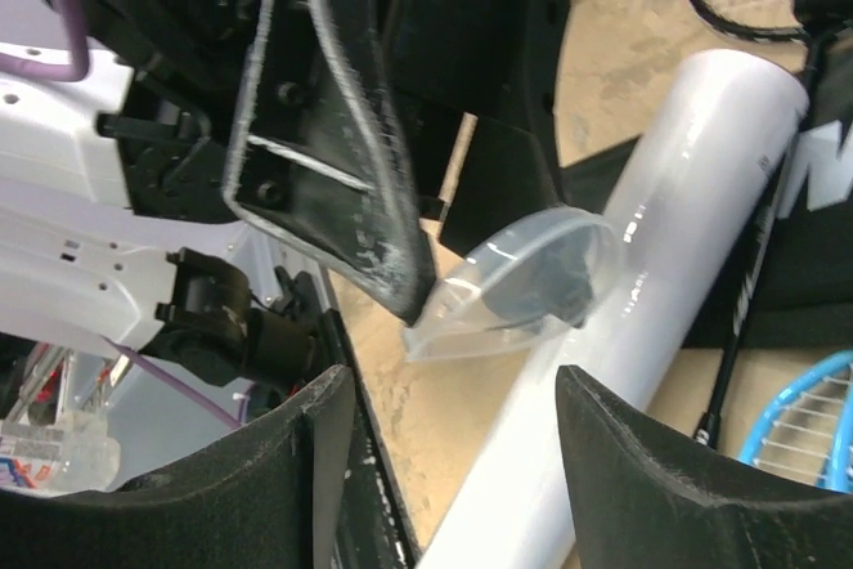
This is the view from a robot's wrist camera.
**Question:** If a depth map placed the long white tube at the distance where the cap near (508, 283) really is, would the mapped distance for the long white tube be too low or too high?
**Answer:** too low

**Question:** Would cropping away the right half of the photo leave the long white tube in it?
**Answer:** no

